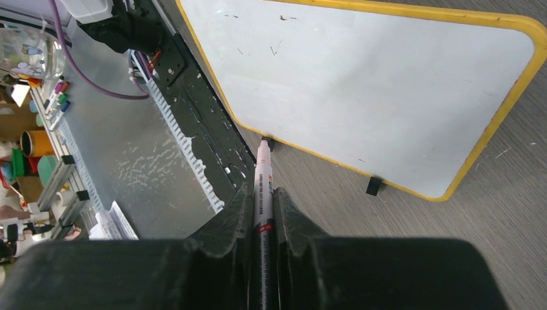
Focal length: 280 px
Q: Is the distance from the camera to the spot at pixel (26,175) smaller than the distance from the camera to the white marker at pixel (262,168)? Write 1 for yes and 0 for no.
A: 0
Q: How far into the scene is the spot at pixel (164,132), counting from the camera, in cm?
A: Approx. 56.4 cm
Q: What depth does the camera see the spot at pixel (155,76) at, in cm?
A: Approx. 55.5 cm
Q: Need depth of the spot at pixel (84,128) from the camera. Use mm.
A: Approx. 732 mm
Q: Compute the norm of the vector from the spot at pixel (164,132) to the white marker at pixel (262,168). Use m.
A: Approx. 0.468 m
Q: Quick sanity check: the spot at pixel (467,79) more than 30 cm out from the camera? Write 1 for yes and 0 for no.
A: 0
